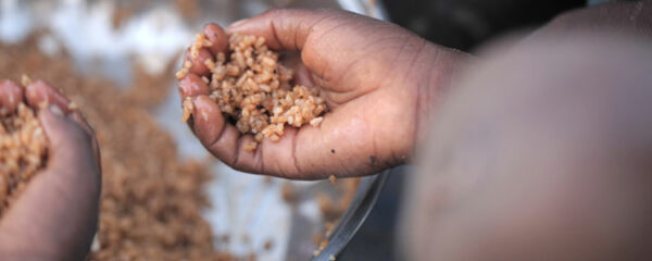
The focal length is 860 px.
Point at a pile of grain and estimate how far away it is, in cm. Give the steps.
Position in the image: (256, 89)
Opposite edges: (191, 46), (317, 125)
Span in pixels = sqrt((317 - 191)^2 + (125 - 46)^2) = 149 px
Actual span ≈ 7.5 cm
Distance from the camera = focal length * actual span / span in pixels = 860 * 7.5 / 149 = 43.3 cm
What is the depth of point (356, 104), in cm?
40.9
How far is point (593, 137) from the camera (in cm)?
27.2
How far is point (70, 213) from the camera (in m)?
0.36
